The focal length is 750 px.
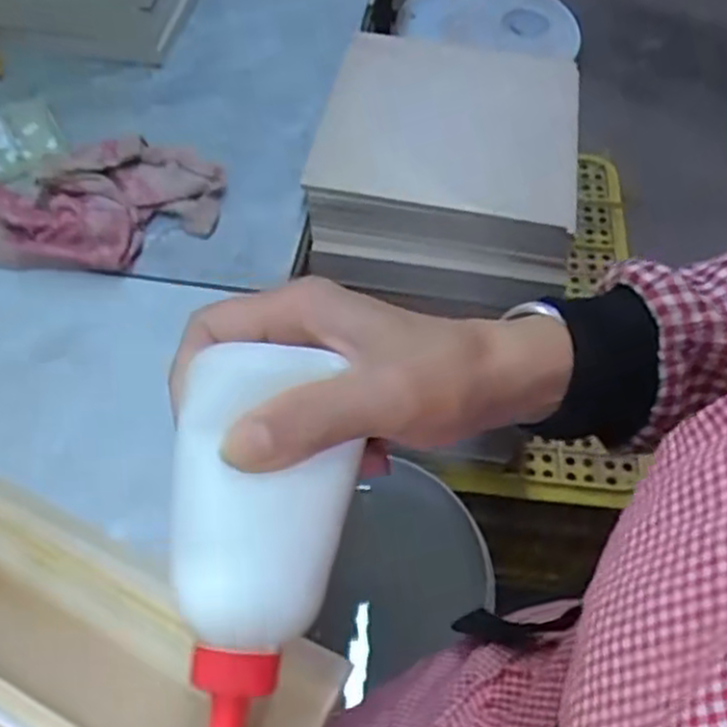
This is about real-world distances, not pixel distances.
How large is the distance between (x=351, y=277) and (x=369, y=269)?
16 mm

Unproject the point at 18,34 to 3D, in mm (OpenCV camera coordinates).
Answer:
(-284, -272, 617)

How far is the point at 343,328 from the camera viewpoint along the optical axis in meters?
0.28

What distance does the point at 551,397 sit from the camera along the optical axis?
1.039ft

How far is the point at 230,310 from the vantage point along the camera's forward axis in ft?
0.94

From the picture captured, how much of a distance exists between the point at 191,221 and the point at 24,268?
11.3cm

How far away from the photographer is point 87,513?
41.6cm

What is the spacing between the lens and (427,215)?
0.53m

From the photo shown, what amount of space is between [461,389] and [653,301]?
0.360 ft

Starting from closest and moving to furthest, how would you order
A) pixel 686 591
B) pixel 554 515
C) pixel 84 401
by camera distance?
pixel 686 591 < pixel 84 401 < pixel 554 515

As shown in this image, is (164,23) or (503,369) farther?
(164,23)

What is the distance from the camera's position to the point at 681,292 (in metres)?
0.32

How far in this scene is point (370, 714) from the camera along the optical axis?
50.2 cm

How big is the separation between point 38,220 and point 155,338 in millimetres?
122

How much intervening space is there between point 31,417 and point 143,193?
0.18 meters

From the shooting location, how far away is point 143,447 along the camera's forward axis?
0.45 meters

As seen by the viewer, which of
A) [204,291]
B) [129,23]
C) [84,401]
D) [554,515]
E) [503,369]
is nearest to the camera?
[503,369]

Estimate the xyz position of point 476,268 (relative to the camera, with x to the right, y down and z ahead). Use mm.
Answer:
(83, -71, 552)

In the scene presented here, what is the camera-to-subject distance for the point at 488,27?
1221mm

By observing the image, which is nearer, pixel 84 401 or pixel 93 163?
pixel 84 401

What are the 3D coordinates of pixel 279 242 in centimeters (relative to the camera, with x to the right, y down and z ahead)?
(-5.9, -8.6, 52.8)

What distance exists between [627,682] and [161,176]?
0.45m

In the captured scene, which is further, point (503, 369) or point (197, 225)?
point (197, 225)
